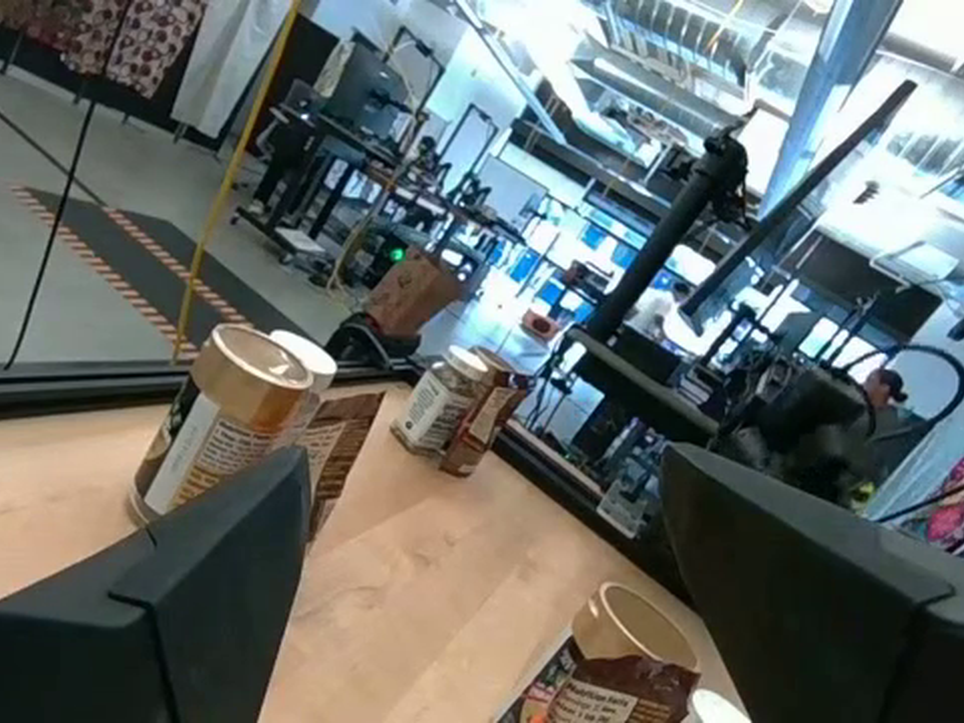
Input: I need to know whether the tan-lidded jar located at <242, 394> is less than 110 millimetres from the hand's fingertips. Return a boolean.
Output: False
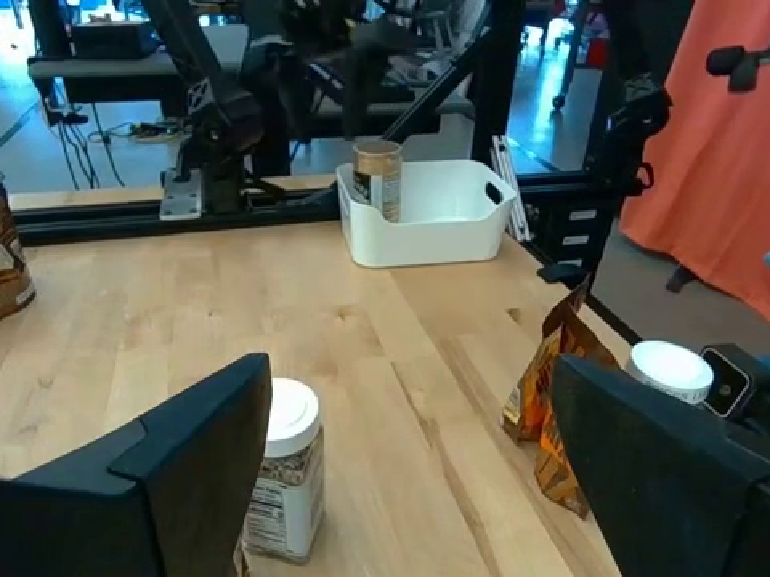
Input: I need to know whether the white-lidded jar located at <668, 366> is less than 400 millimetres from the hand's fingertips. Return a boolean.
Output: True
